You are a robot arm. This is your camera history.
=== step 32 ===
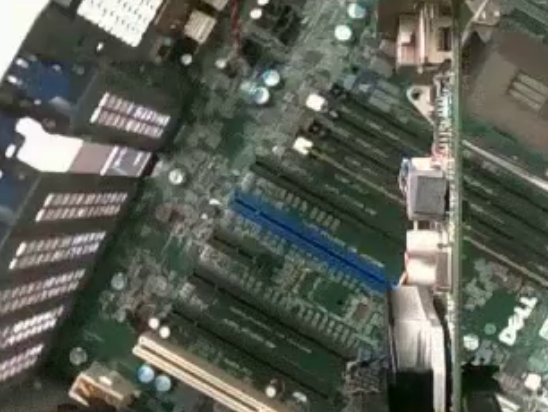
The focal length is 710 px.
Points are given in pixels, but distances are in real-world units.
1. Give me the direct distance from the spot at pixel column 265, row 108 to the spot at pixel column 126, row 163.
~7.2 cm
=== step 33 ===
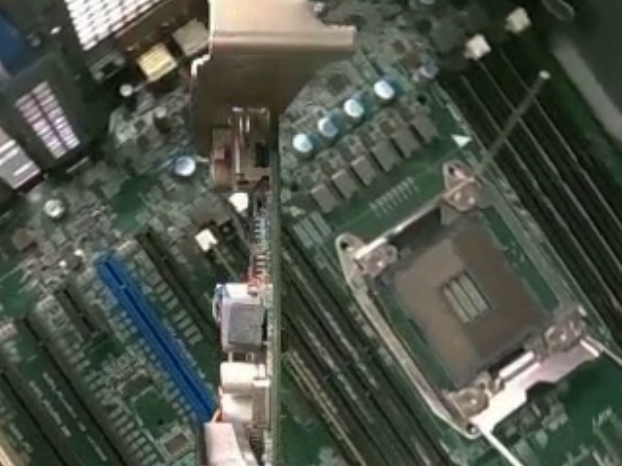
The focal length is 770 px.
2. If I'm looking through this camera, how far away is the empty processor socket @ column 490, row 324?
~33.7 cm
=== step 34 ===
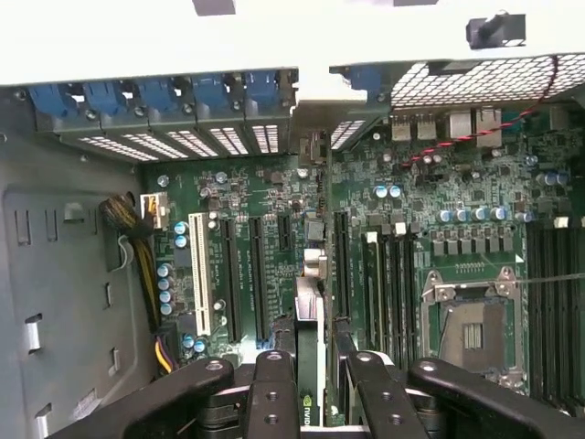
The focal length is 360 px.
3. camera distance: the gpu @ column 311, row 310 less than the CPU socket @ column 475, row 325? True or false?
true
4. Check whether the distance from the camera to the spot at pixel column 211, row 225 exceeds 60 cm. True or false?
false
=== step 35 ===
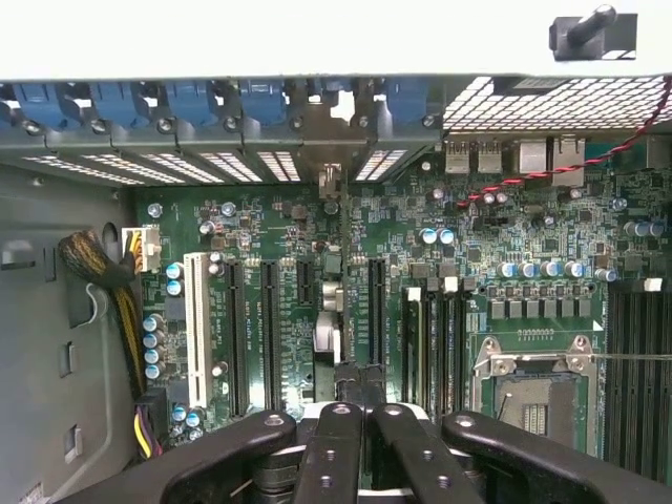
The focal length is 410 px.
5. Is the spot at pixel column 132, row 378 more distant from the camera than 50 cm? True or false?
false
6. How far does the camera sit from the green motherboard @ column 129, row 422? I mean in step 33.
~31.0 cm
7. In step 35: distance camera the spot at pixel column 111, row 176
~19.0 cm
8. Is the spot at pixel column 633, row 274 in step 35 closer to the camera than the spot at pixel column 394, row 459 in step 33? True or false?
true
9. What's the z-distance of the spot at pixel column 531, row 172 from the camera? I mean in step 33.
~34.8 cm
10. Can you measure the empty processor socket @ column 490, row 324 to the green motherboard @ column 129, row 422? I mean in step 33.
~15.8 cm
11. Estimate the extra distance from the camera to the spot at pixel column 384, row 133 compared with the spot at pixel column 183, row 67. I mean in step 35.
~4.4 cm
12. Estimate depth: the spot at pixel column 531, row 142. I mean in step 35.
~21.1 cm
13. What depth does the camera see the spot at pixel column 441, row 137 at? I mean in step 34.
~25.2 cm
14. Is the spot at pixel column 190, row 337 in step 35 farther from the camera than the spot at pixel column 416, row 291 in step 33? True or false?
false
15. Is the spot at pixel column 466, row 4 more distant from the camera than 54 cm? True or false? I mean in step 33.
false
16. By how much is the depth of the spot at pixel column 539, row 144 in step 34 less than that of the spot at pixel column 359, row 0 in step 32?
7.7 cm
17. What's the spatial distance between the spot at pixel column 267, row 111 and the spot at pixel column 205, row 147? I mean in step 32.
~3.6 cm
